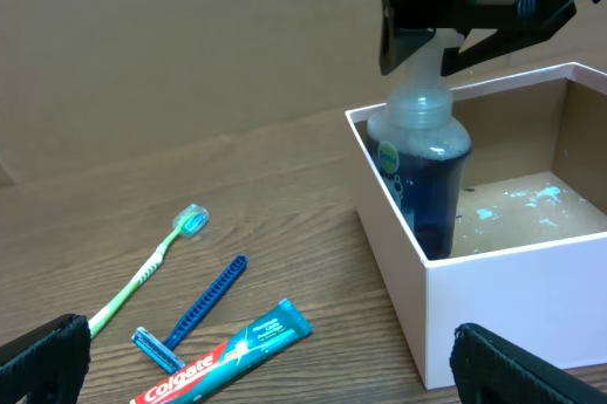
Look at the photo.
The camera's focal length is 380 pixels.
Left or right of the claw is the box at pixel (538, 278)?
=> right
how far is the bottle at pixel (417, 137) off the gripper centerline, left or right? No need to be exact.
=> right by 10 cm
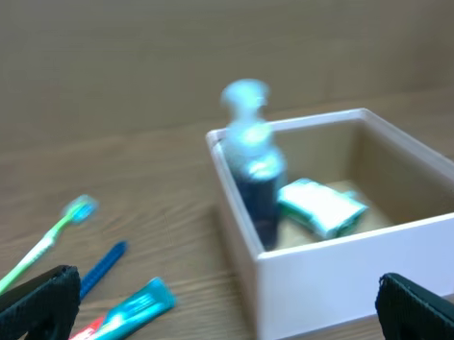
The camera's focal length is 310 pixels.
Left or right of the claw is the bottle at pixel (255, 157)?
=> right
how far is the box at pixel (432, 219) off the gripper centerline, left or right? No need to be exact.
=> right by 14 cm
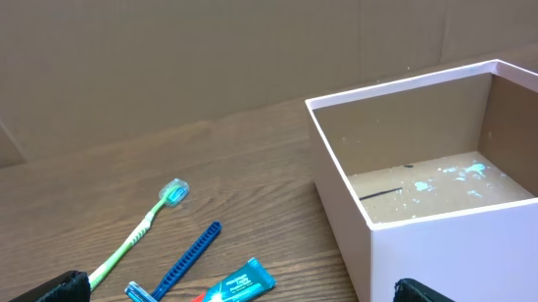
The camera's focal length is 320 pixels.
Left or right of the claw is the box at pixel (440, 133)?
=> right
